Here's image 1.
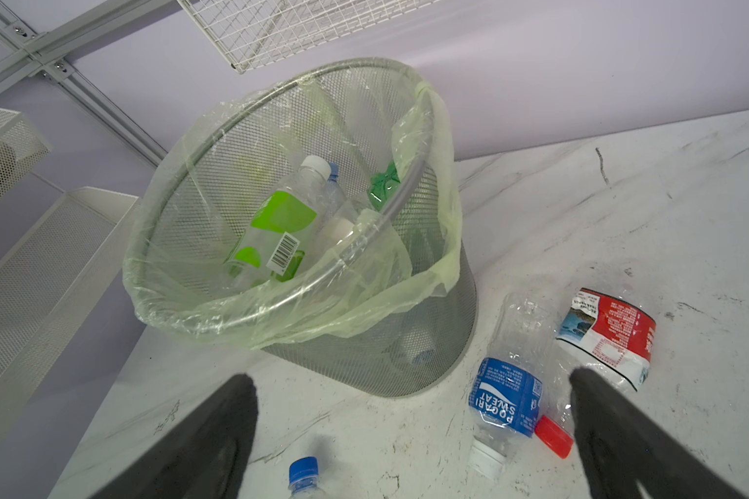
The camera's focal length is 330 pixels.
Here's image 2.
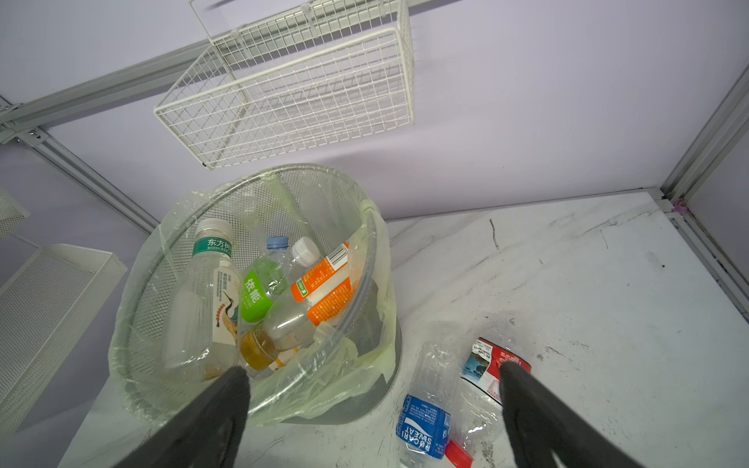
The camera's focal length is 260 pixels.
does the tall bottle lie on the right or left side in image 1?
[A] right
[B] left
[A]
